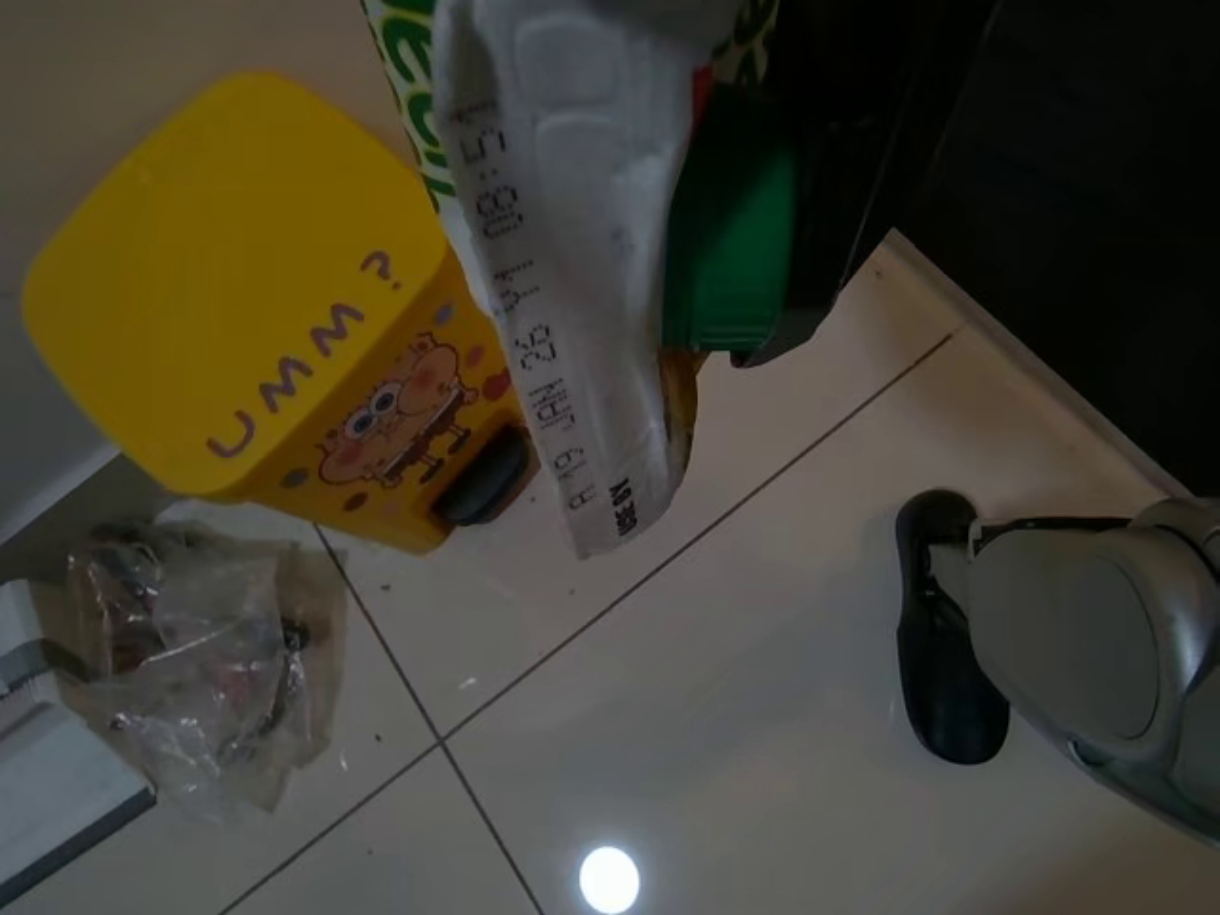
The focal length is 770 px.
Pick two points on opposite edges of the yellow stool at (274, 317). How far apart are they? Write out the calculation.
True size: about 29.1 cm
Edges: (114, 172), (454, 480)
Apparent size = sqrt((454 - 114)^2 + (480 - 172)^2) = 459 px
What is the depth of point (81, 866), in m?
0.628
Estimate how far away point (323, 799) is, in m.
0.639
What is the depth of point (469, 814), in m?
0.633
